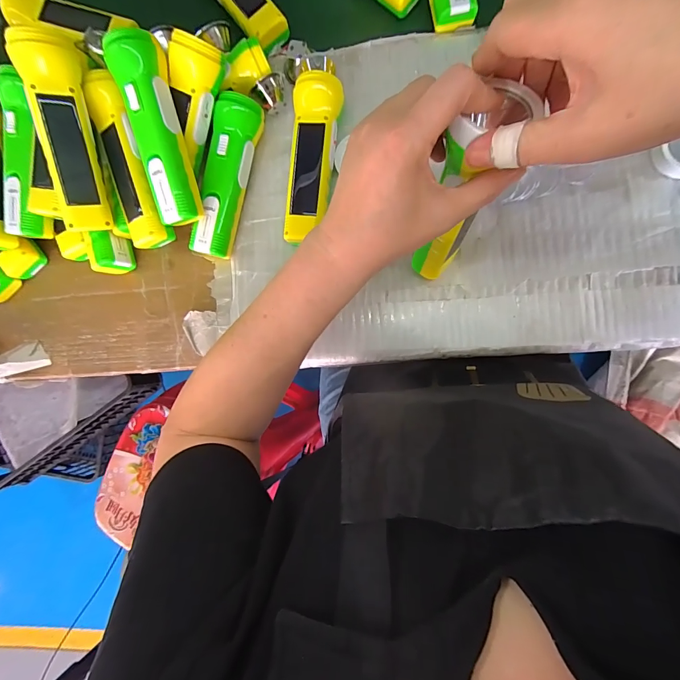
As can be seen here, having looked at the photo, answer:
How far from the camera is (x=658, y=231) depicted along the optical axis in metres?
0.336

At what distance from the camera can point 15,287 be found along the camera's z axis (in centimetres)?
41.5

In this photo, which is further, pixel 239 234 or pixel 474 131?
pixel 239 234

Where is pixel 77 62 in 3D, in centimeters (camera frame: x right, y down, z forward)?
(-22.5, -23.7, 30.8)

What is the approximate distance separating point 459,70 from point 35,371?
51.3 cm

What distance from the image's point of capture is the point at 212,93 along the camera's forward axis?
1.120ft

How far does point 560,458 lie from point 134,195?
1.339 ft

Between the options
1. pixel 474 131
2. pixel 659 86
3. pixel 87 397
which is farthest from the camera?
pixel 87 397

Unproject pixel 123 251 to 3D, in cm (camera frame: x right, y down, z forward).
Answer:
(-23.4, -9.6, 38.9)

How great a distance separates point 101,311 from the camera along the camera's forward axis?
1.356 ft

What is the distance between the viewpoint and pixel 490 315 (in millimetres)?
357

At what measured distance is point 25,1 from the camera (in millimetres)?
379

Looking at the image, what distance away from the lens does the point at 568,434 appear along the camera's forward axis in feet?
0.625

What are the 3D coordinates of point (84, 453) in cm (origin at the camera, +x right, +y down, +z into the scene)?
(-79.3, 35.1, 111.6)

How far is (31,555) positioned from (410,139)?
189.2 cm

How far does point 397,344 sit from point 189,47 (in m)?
0.326

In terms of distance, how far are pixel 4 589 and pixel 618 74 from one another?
200.1cm

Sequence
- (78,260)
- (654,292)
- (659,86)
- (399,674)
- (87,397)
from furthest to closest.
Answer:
(87,397) → (78,260) → (654,292) → (659,86) → (399,674)

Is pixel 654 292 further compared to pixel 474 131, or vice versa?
pixel 654 292

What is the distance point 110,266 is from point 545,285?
444 millimetres

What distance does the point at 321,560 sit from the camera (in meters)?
0.176

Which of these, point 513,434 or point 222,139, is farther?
point 222,139

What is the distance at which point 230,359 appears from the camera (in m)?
0.265
